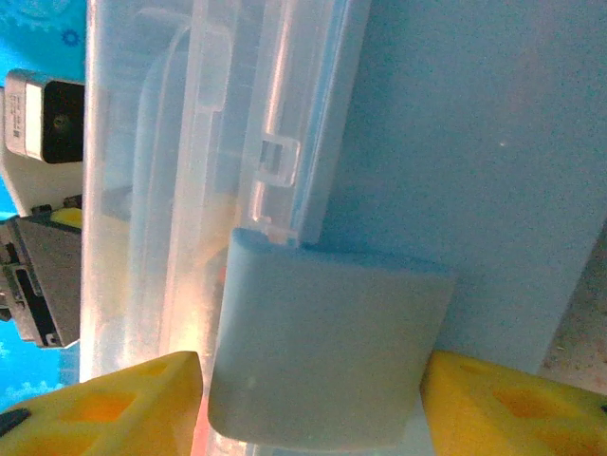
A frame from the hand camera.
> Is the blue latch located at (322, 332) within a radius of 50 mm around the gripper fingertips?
yes
